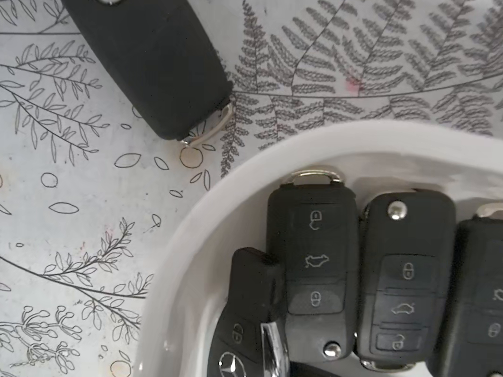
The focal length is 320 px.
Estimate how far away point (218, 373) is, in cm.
12.5
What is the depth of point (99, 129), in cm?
12.2
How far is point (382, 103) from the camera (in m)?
0.12
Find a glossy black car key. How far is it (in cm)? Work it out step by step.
Position in the image: (247, 355)
Opposite edges: (212, 341), (285, 349)
Size in pixels = √((285 - 212)² + (349 - 341)²) = 73 px
Actual size ≈ 2.9 cm
Distance from the camera = focal length · actual size / size in pixels = 320 · 2.9 / 73 = 12.7 cm
